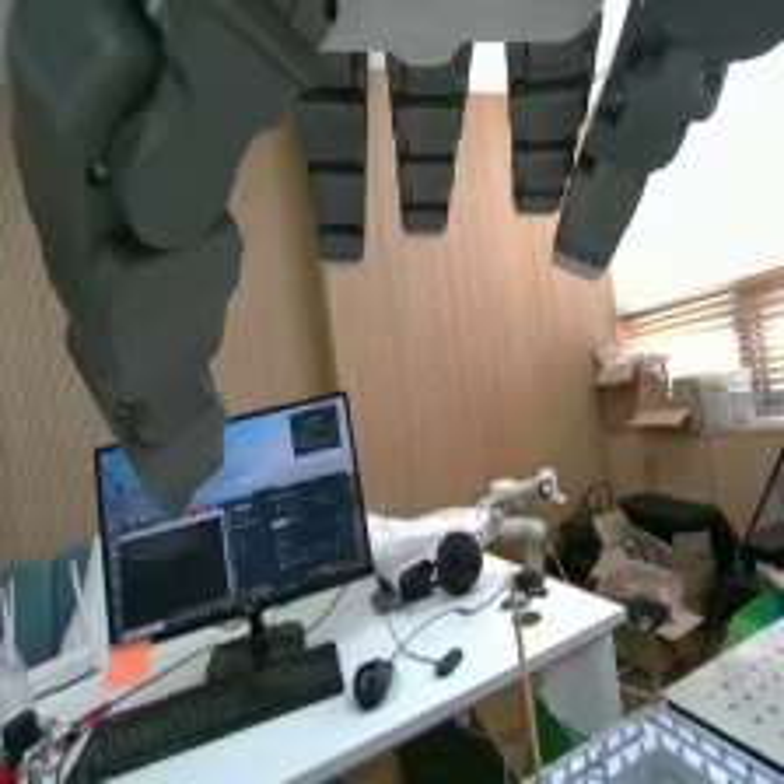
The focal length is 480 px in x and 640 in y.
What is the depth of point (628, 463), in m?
3.216
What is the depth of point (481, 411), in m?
3.012
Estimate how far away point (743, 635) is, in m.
1.710
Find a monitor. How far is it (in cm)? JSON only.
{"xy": [281, 519], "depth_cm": 105.0}
